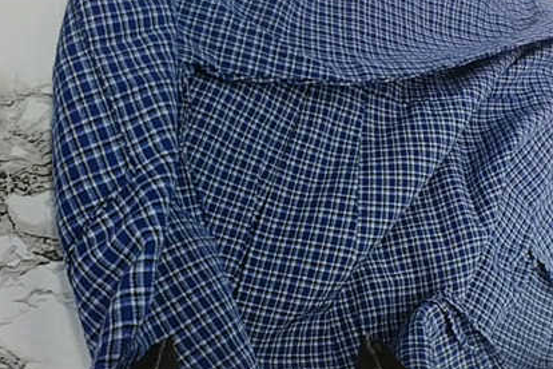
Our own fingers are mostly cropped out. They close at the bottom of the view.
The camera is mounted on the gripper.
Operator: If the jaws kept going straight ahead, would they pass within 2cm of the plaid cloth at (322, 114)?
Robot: no
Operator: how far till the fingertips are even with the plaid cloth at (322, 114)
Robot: approx. 16.8cm
